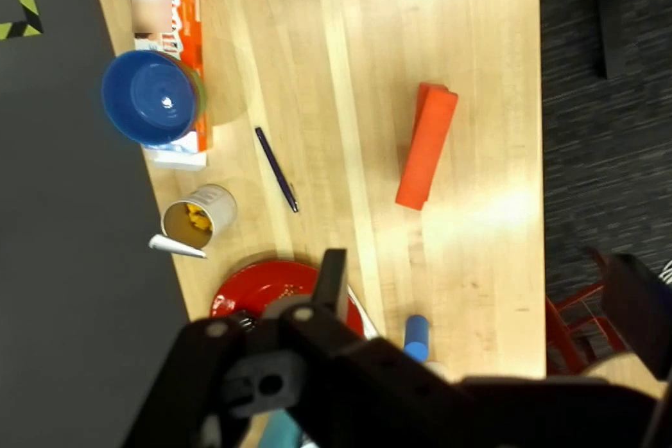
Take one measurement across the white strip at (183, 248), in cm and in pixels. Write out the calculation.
Real size ≈ 7.5 cm
Edge pixels: (149, 240), (204, 253)
Size in the image = sqrt((204 - 149)^2 + (253 - 240)^2) = 57 px
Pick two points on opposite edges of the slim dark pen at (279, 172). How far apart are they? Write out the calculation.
Real size ≈ 14.0 cm
Edge pixels: (258, 126), (297, 212)
Size in the image = sqrt((297 - 258)^2 + (212 - 126)^2) = 94 px
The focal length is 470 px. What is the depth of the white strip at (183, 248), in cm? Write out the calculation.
Depth = focal length * real size / size in the image = 470 * 7.5 / 57 = 61.8 cm
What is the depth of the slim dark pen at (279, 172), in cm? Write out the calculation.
Depth = focal length * real size / size in the image = 470 * 14.0 / 94 = 70.0 cm
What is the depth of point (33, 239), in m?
1.966
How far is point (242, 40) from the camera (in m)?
0.661
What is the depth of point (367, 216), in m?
0.732
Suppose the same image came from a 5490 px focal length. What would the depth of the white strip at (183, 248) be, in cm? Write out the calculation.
Depth = focal length * real size / size in the image = 5490 * 7.5 / 57 = 722.4 cm
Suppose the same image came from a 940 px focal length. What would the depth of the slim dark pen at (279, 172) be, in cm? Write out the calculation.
Depth = focal length * real size / size in the image = 940 * 14.0 / 94 = 140.0 cm
